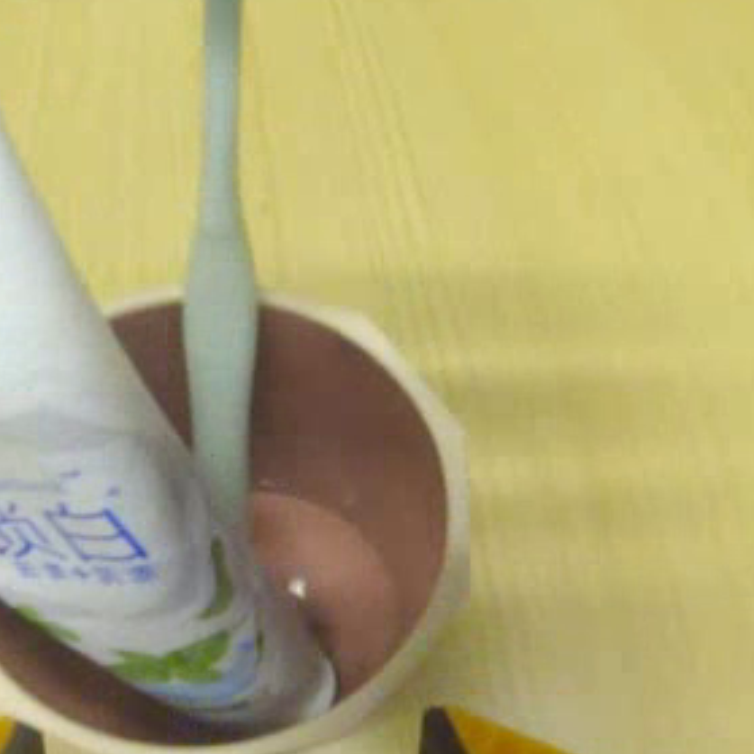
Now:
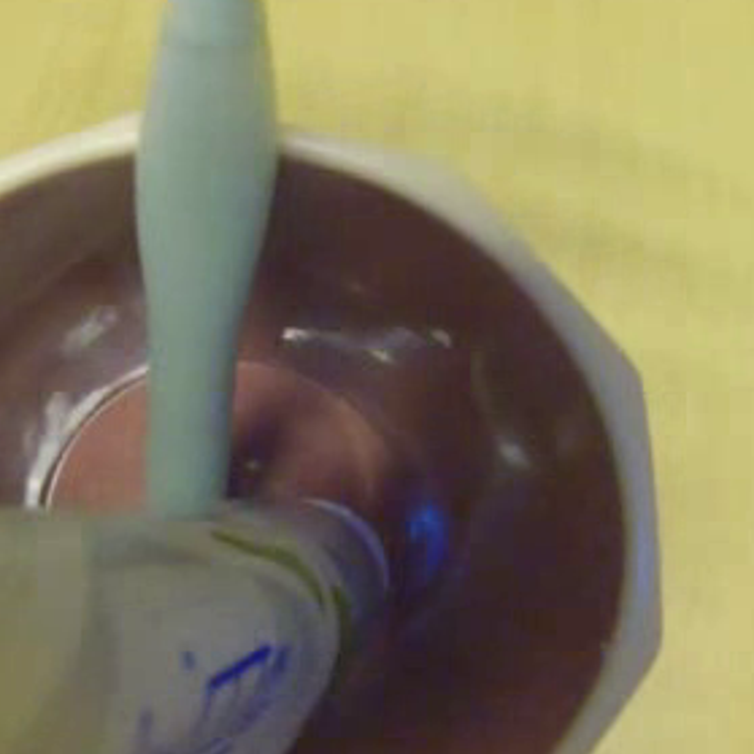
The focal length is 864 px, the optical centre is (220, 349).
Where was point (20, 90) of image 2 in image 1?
out of view
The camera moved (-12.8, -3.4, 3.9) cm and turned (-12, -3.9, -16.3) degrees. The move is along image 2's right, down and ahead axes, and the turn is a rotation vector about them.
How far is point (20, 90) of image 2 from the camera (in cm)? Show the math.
In image 1: out of view, so can't triangulate
Estimated depth: about 22.1 cm
